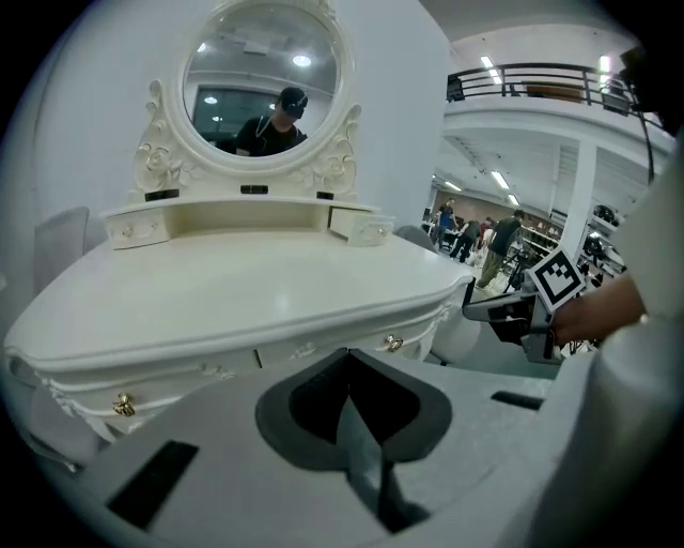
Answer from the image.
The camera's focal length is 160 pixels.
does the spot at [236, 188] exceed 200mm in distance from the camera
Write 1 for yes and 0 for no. 1
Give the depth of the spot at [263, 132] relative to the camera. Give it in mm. I'd say 344mm.
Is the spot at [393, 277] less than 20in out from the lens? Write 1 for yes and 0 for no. 1
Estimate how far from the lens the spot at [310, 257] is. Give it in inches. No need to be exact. Around 11in.
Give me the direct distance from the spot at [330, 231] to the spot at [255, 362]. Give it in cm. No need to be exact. Straight line: 37cm.
